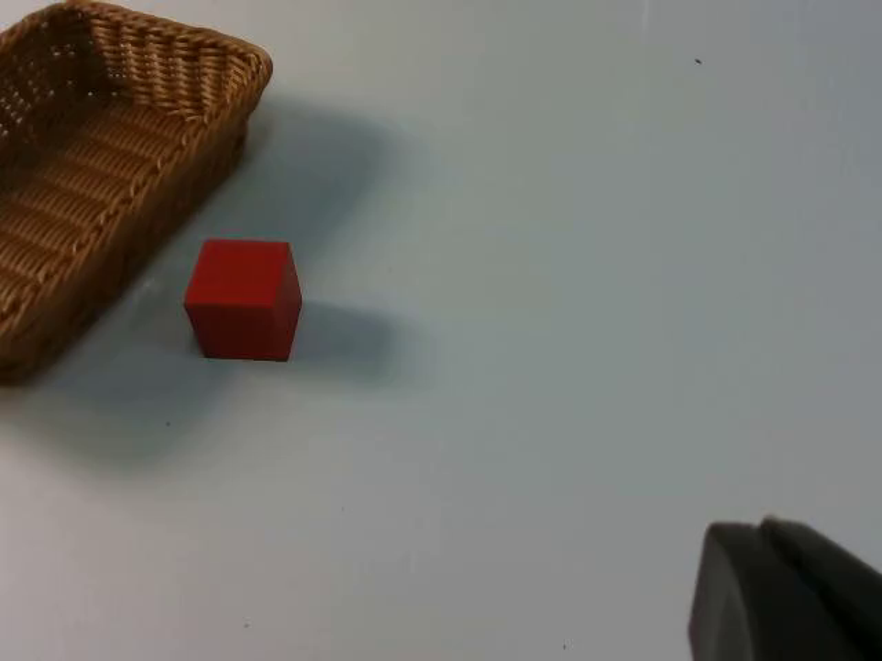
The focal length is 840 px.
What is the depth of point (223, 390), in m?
0.478
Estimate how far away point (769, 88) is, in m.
0.635
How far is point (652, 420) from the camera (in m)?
0.455
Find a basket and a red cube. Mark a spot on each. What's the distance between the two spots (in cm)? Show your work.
Basket: pixel (127, 106), depth ≈ 62.9 cm
Red cube: pixel (243, 299), depth ≈ 45.1 cm
Offset in the image plane ≈ 20.0 cm
Depth offset = 62.9 - 45.1 = 17.8 cm
Straight-line distance = sqrt(offset in the image plane^2 + depth offset^2) = sqrt(20.0^2 + 17.8^2) = 26.8 cm
